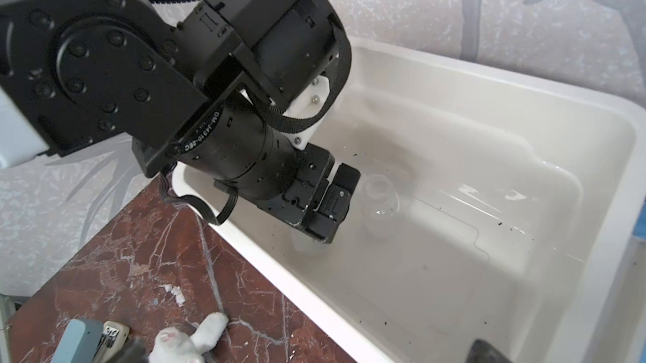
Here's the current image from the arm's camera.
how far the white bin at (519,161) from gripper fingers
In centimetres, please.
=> 29.2
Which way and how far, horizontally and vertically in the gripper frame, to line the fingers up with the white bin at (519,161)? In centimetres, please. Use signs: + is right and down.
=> [20.5, 3.7]
